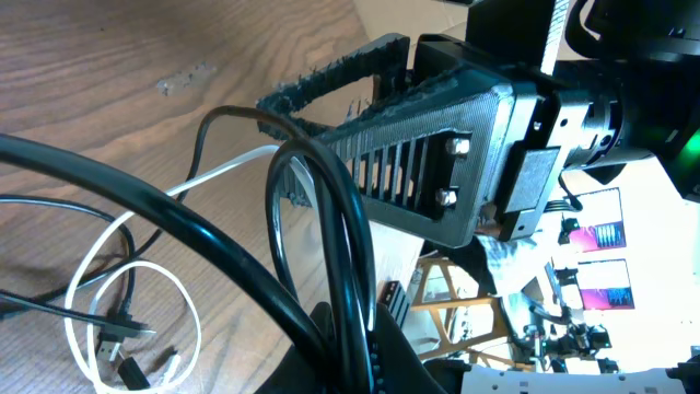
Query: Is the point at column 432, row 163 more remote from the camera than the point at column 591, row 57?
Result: no
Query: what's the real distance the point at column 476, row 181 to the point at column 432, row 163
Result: about 0.7 in
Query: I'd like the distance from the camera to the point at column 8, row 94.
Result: about 9.7 in
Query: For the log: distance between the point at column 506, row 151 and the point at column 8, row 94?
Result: about 12.7 in
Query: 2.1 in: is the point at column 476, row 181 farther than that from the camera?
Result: yes
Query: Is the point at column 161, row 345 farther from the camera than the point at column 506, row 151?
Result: yes
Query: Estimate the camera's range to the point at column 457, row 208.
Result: about 5.3 in
